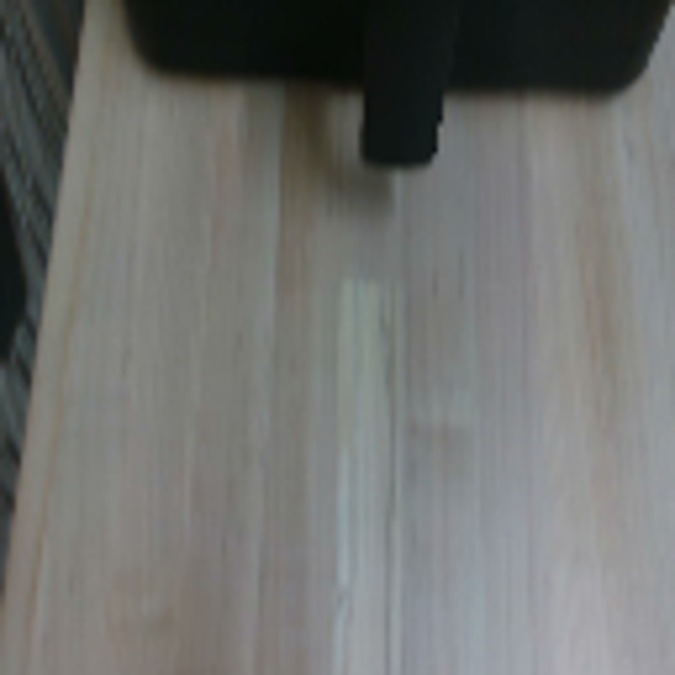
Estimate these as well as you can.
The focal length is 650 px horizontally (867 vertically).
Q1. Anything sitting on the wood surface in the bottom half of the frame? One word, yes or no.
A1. No

Q2. Next: the spot at (x=403, y=108) or the surface at (x=482, y=282), which is closer to the camera? Reply in plain English.
A2. For the spot at (x=403, y=108) versus the surface at (x=482, y=282), closer to the camera is the spot at (x=403, y=108).

Q3. How far off is the surface at (x=65, y=529) from whoever took this picture? In cm, please. Reply in plain English.
A3. In camera coordinates, the surface at (x=65, y=529) has a depth of 30.5 centimetres.

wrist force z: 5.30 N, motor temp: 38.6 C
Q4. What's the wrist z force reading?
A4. 5.30 N

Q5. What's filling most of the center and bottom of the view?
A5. It's a light wood surface with lengthwise grain.

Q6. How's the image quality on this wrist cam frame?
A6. It's blurry and low-res, with fine detail smeared out.

Q7. The surface at (x=651, y=192) is how far from the camera? In cm, please. Reply in plain English.
A7. From the lens, the surface at (x=651, y=192) is about 35.3 centimetres away.

